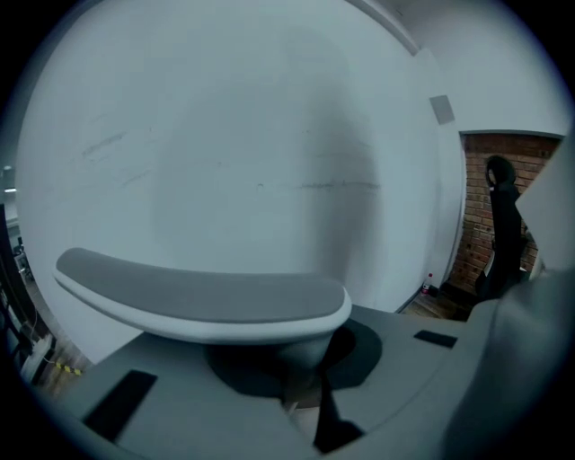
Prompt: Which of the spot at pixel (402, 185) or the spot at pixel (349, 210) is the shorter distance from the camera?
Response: That would be the spot at pixel (349, 210).

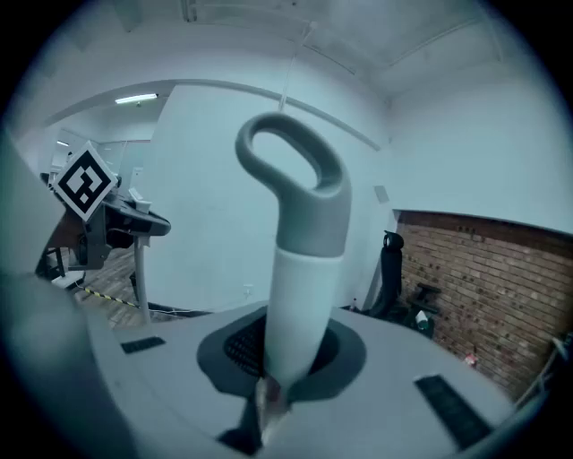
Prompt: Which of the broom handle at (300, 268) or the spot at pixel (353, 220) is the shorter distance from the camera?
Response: That would be the broom handle at (300, 268).

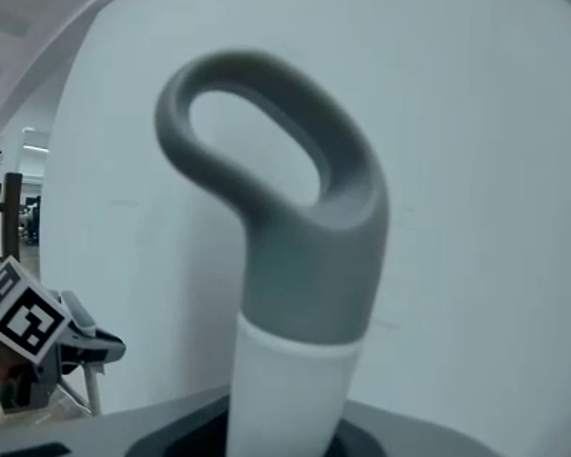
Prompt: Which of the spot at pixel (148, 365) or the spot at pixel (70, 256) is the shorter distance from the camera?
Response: That would be the spot at pixel (148, 365).

